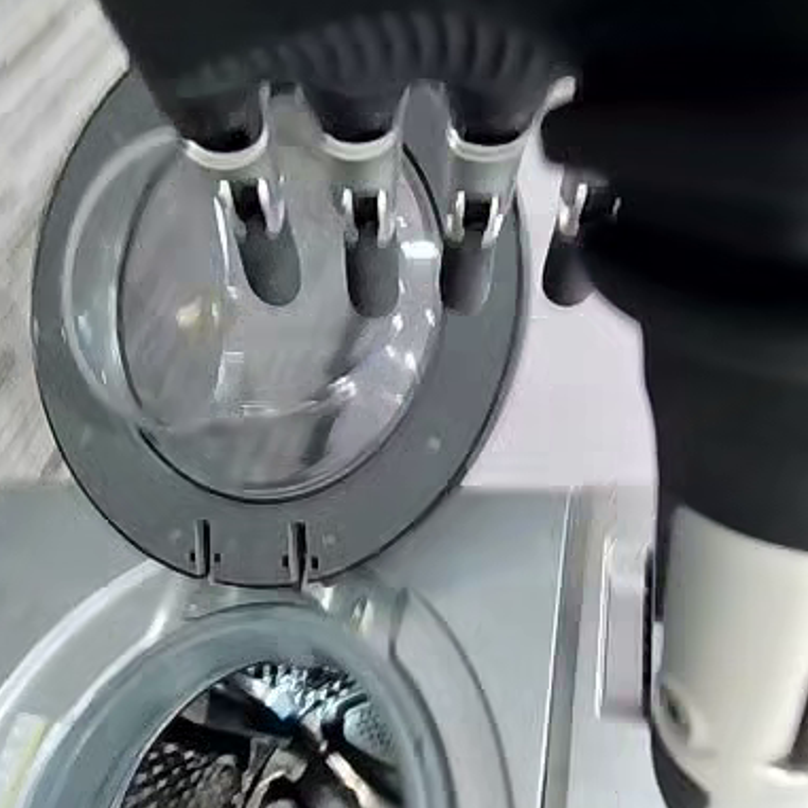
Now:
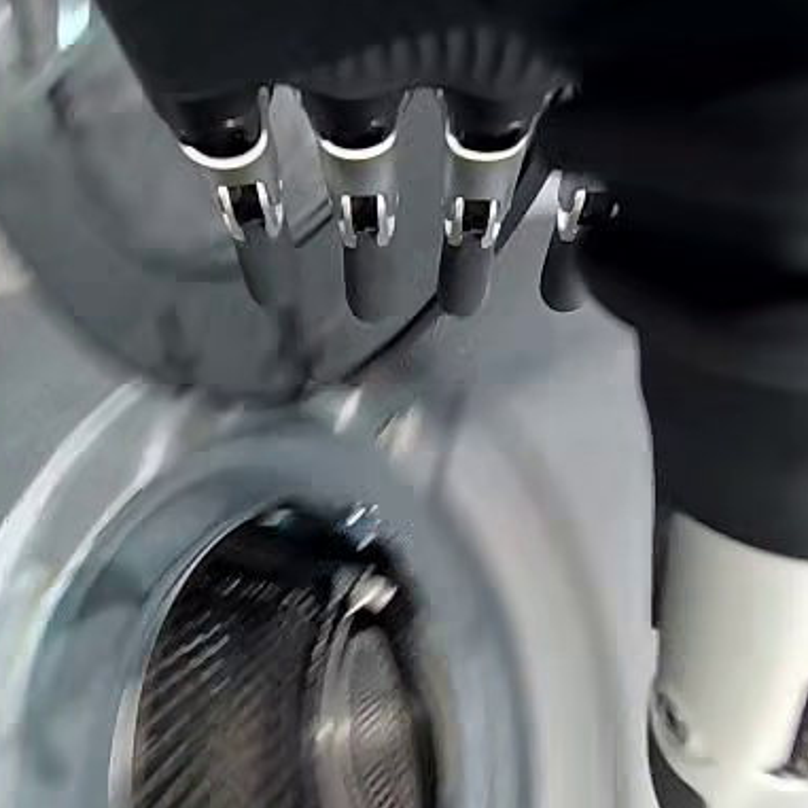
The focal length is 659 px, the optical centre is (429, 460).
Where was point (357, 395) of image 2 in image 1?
[338, 587]
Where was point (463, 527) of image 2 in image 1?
[411, 681]
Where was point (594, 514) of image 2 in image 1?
[497, 672]
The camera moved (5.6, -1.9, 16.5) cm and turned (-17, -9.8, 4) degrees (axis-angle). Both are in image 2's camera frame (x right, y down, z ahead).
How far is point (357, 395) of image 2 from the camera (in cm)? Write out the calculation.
Match in image 1: (338, 587)
Lens distortion: small
Without the rotation = (338, 587) rotated by (17, 9.8, -4) degrees = (455, 391)
Shift in x = 455 − 357 = 98 px
Pixels from centre = 455 − 429 = 26 px
Depth = (focal length × move right − pixels from centre × move ahead) / shift = (659 × 5.6 − 26 × 16.5) / 98 = (3690.4 − 429) / 98 = 3261.4 / 98 = 33.3 cm
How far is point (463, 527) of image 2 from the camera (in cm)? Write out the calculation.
Match in image 1: (411, 681)
Lens distortion: small
Without the rotation = (411, 681) rotated by (17, 9.8, -4) degrees = (531, 475)
Shift in x = 531 − 463 = 68 px
Pixels from centre = 531 − 429 = 102 px
Depth = (focal length × move right − pixels from centre × move ahead) / shift = (659 × 5.6 − 102 × 16.5) / 68 = (3690.4 − 1683) / 68 = 2007.4 / 68 = 29.5 cm
